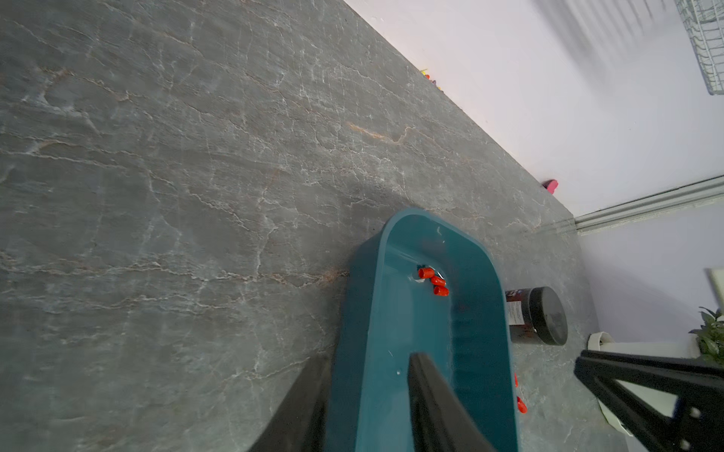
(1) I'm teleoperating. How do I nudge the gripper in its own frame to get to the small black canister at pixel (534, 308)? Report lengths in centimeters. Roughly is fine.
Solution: Right 22 cm; down 15 cm; forward 18 cm
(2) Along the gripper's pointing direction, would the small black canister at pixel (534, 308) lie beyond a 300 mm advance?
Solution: No
